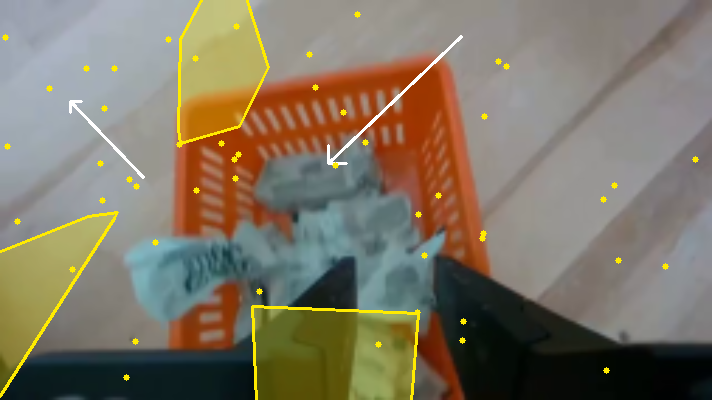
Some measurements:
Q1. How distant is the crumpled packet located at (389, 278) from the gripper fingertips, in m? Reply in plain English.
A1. It measures 0.04 m.

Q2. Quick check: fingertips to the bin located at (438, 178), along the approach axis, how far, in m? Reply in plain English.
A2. Roughly 0.05 m ahead of the tips.

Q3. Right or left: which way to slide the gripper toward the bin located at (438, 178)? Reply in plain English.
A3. Right, no doubt.

